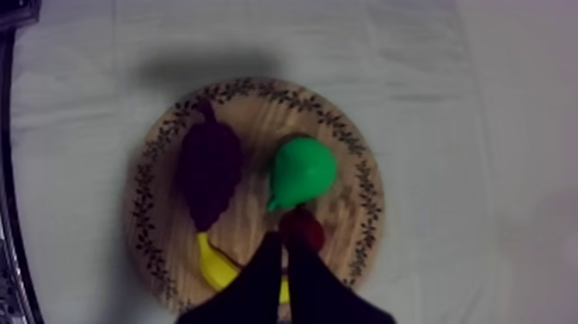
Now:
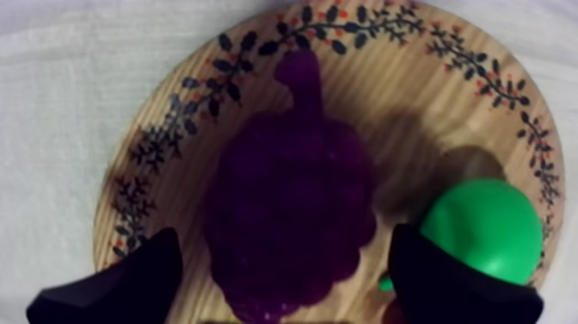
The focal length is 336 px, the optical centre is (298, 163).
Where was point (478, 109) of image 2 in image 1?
[290, 114]
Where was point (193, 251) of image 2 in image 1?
[173, 198]
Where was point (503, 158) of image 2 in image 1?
[314, 135]
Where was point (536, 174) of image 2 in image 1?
[340, 139]
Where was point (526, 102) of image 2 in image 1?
[318, 106]
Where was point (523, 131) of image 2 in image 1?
[321, 119]
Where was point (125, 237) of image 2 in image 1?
[140, 196]
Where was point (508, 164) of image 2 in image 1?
[318, 137]
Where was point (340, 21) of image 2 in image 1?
[220, 92]
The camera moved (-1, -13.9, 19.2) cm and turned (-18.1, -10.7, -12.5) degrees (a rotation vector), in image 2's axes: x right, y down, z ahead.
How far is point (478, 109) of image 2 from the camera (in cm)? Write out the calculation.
Same point in image 1: (290, 114)
Lens distortion: too large to triangulate
Estimated depth ≈ 15.9 cm
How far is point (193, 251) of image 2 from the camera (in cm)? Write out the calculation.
Same point in image 1: (173, 198)
Lens distortion: too large to triangulate
Estimated depth ≈ 16.0 cm
